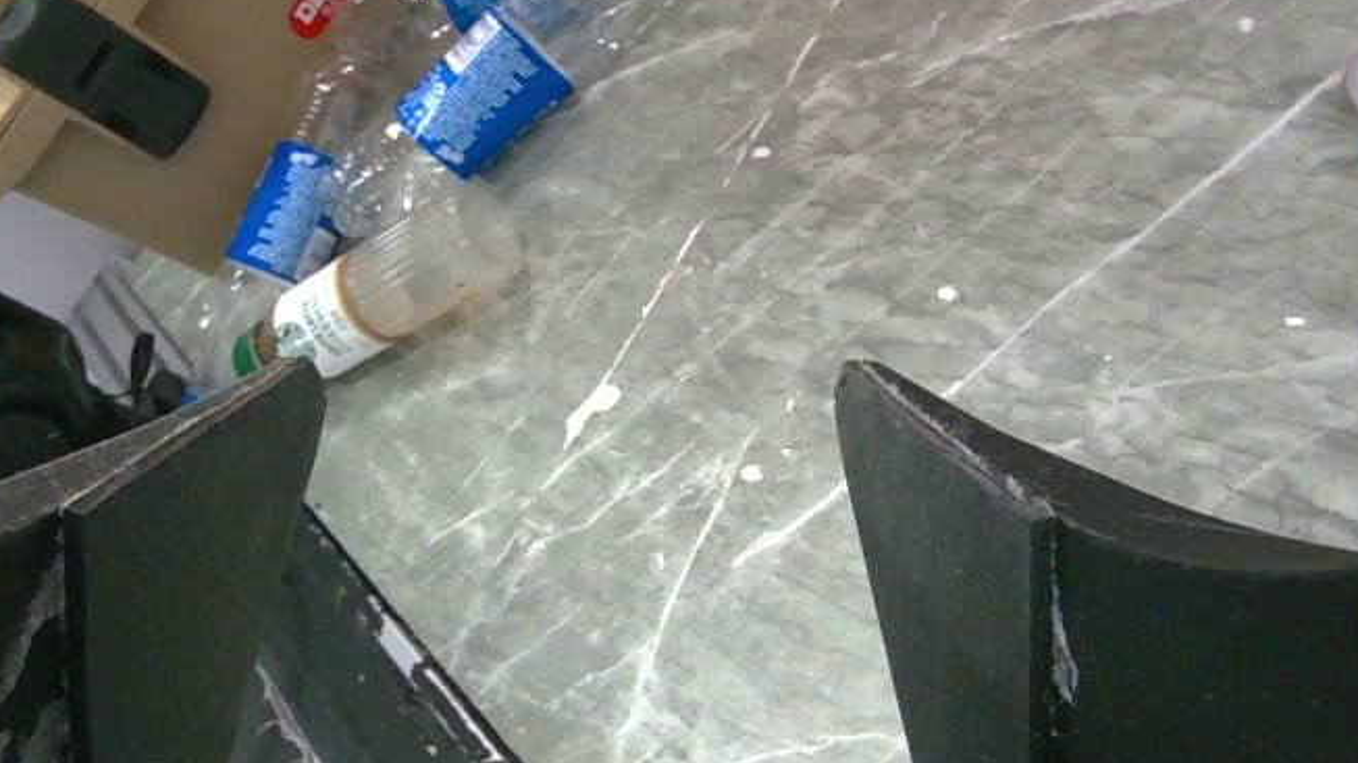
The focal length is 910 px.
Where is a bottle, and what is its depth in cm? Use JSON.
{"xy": [533, 53], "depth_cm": 45.7}
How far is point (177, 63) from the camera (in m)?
0.51
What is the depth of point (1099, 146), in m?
0.31
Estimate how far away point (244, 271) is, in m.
0.52
